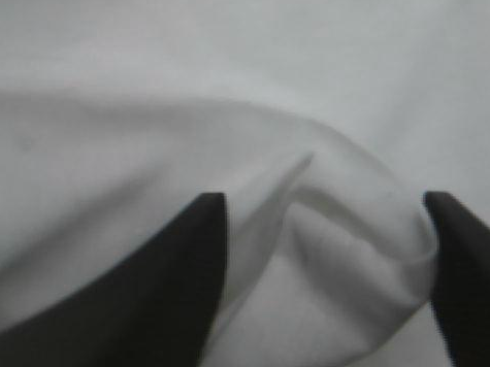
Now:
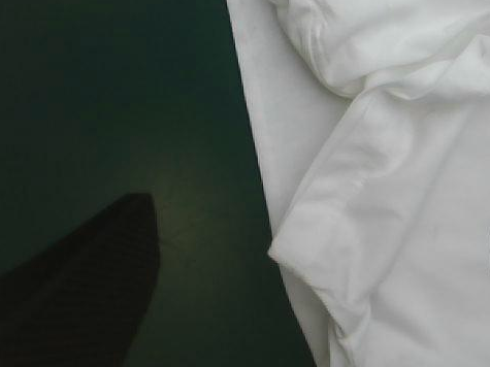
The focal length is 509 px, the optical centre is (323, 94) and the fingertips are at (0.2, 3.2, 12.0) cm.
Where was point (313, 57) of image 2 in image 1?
out of view
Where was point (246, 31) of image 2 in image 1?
out of view
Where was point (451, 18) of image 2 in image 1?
[234, 180]
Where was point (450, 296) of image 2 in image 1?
out of view
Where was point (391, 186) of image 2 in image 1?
out of view
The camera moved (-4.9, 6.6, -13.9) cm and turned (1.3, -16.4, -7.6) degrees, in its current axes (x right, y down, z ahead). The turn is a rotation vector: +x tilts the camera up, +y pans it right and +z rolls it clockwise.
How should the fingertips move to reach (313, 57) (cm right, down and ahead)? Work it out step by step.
In image 1: out of view, so can't triangulate
Depth by eye ≈ 25.4 cm
Right of the camera = (x − centre x) × depth ÷ focal length = (313 − 323) × 25.4 ÷ 509 = -0.5 cm
Down from the camera = (y − centre y) × depth ÷ focal length = (57 − 94) × 25.4 ÷ 509 = -1.8 cm
From the fingertips = (right, down, depth) − fingertips = (-0.5, -1.8, 25.4) − (0.2, 3.2, 12.0) = (-0.7, -5.0, 13.4) cm
Would the fingertips close on that exact spot? no
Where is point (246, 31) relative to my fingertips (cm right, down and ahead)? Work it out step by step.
In image 1: out of view, so can't triangulate
Depth by eye ≈ 28.6 cm
Right of the camera = (x − centre x) × depth ÷ focal length = (246 − 323) × 28.6 ÷ 509 = -4.3 cm
Down from the camera = (y − centre y) × depth ÷ focal length = (31 − 94) × 28.6 ÷ 509 = -3.5 cm
From the fingertips = (right, down, depth) − fingertips = (-4.3, -3.5, 28.6) − (0.2, 3.2, 12.0) = (-4.5, -6.7, 16.6) cm
Would the fingertips close on that exact spot? no
